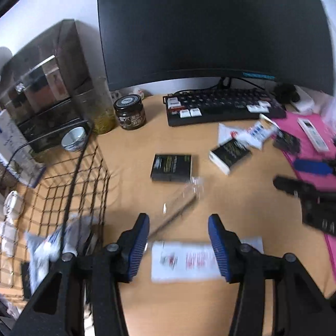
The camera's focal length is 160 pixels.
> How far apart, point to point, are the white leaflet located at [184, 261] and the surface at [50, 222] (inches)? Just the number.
10.2
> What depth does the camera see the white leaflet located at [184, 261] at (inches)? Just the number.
6.7
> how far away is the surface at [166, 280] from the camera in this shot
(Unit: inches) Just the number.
6.5
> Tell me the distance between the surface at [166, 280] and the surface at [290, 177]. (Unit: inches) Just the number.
10.6
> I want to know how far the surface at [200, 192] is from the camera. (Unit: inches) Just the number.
9.3
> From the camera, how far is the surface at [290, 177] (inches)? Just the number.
9.0
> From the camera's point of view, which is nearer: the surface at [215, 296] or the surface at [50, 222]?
surface at [215, 296]
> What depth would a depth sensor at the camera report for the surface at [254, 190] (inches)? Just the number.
8.9
